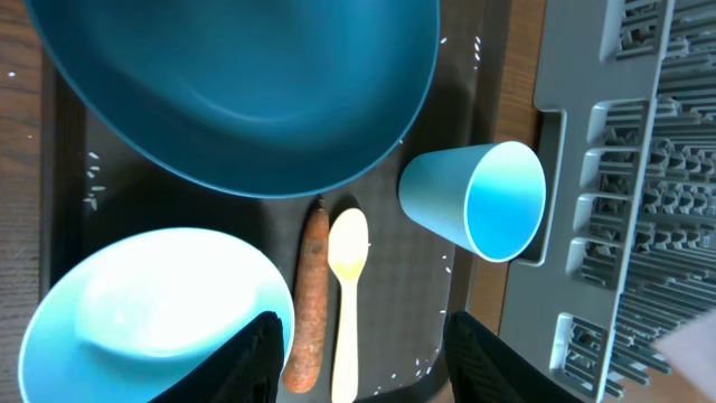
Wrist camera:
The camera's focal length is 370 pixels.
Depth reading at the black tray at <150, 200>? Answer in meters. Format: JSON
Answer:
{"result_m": 0.203}
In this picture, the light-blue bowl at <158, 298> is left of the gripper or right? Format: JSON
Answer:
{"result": "left"}
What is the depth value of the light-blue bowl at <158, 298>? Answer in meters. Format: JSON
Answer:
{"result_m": 0.211}
